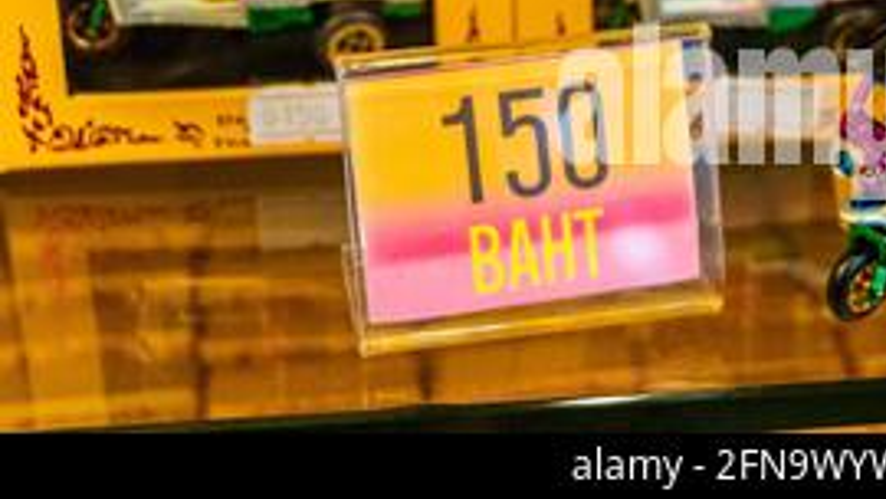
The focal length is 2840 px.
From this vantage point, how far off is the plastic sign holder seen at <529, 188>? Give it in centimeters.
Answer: 71.9
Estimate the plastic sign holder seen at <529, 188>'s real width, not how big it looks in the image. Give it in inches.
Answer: 3.7
